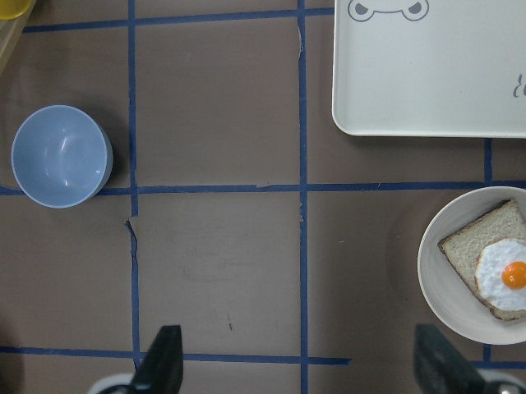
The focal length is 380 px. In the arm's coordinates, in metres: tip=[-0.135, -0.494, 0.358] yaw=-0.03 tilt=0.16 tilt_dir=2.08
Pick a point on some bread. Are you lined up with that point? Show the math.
Bread: at (463, 246)
Spot straight below the gripper: (299, 246)
Offset right in the picture: about 0.207 m
Offset up in the picture: about 0.000 m
Picture right, in the arm's axes = (cos(yaw), sin(yaw)) = (cos(-0.03), sin(-0.03)) = (1.000, -0.030)
Picture up, in the arm's axes = (-sin(yaw), cos(yaw)) = (0.030, 1.000)
Move = offset right * picture right + offset up * picture up = 0.207 * (1.000, -0.030) + 0.000 * (0.030, 1.000) = (0.207, -0.006) m
New position = tip + move = (-0.135, -0.494) + (0.207, -0.006) = (0.072, -0.500) m
Length of the move = sqrt(0.207^2 + (-0.006)^2) = 0.207 m
Lined up (within 0.02 m)? 0.207 >= 0.02, so no
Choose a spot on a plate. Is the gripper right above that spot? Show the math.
Plate: at (452, 301)
Spot straight below the gripper: (299, 246)
Offset right in the picture: about 0.199 m
Offset up in the picture: about -0.074 m
Picture right, in the arm's axes = (cos(yaw), sin(yaw)) = (cos(-0.03), sin(-0.03)) = (1.000, -0.030)
Picture up, in the arm's axes = (-sin(yaw), cos(yaw)) = (0.030, 1.000)
Move = offset right * picture right + offset up * picture up = 0.199 * (1.000, -0.030) + (-0.074) * (0.030, 1.000) = (0.197, -0.080) m
New position = tip + move = (-0.135, -0.494) + (0.197, -0.080) = (0.062, -0.574) m
Length of the move = sqrt(0.197^2 + (-0.080)^2) = 0.213 m
Lined up (within 0.02 m)? 0.213 >= 0.02, so no
